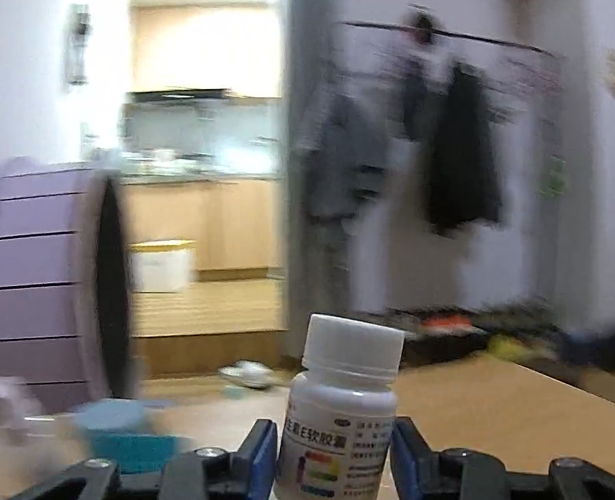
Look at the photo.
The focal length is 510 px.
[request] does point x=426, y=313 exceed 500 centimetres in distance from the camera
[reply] No.
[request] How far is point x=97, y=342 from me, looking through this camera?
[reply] 168.2 centimetres.
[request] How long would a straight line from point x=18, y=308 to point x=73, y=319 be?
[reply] 13.6 centimetres.
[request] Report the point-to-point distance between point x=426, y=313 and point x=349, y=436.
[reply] 213.2 centimetres.
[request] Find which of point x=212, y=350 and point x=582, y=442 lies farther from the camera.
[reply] Point x=212, y=350.
